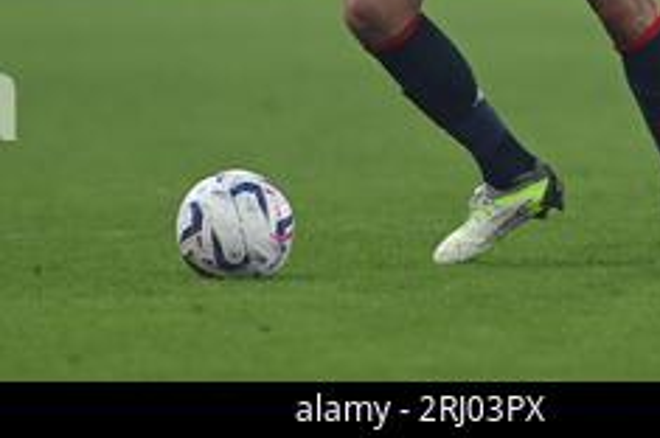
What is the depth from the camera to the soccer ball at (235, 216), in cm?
1475.4
